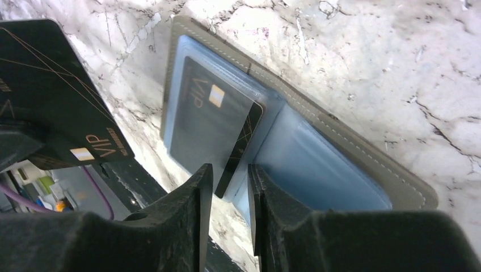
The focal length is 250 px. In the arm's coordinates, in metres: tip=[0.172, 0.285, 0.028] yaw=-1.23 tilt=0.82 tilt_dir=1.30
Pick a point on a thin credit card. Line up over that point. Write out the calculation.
Thin credit card: pixel (50, 97)
Spot straight below the gripper: (235, 165)
Error right in the image ≈ -0.045 m
Error up in the image ≈ 0.051 m
Image right, in the arm's axes = (cos(yaw), sin(yaw)) = (cos(-1.23), sin(-1.23)) = (0.334, -0.942)
Image up, in the arm's axes = (-sin(yaw), cos(yaw)) = (0.942, 0.334)
Move = error right × image right + error up × image up = -0.045 × (0.334, -0.942) + 0.051 × (0.942, 0.334) = (0.033, 0.059) m
New position = tip + move = (0.172, 0.285) + (0.033, 0.059) = (0.205, 0.344) m
Length of the move = √(0.033² + 0.059²) = 0.068 m
Lined up before moving (within 0.02 m)? 0.068 ≥ 0.02, so no
